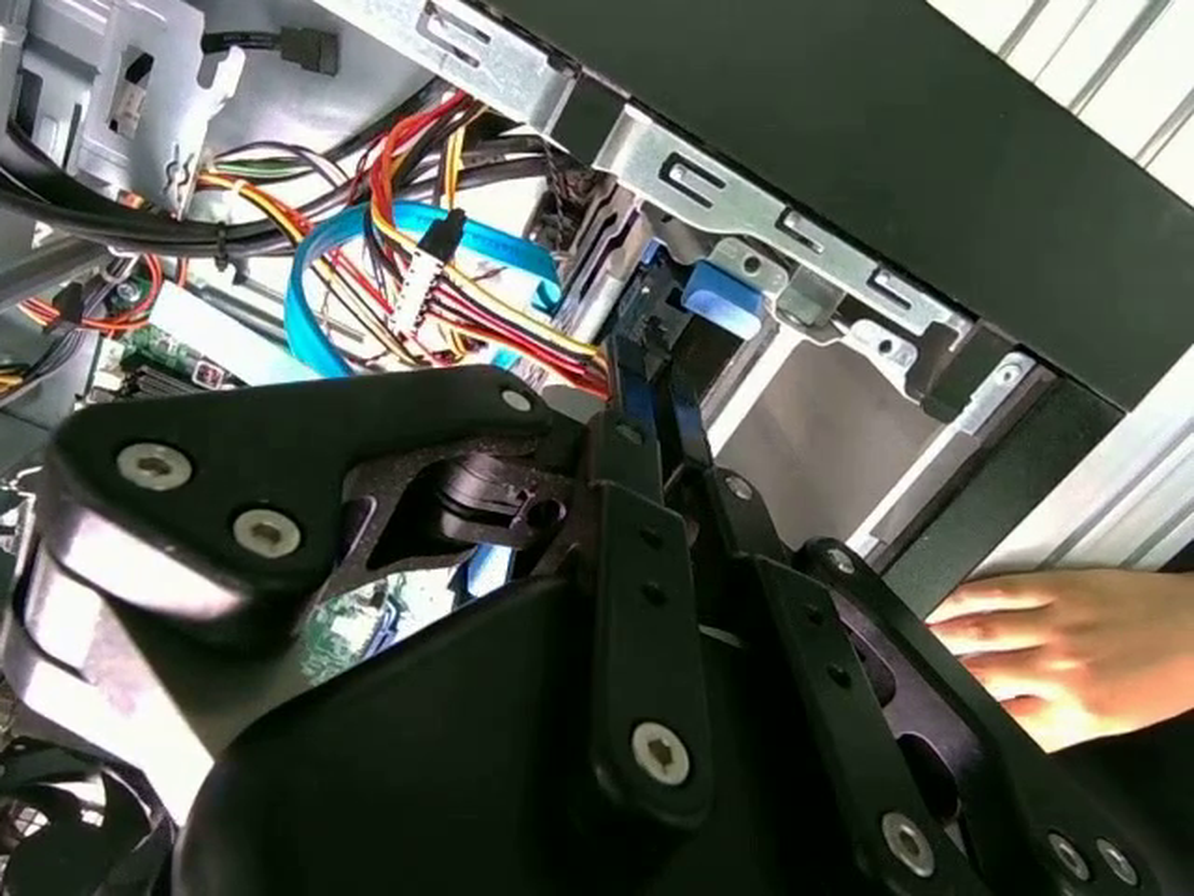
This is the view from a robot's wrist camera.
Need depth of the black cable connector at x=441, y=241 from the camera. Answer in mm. Roughly 144 mm
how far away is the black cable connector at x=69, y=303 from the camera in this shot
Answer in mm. Roughly 258 mm
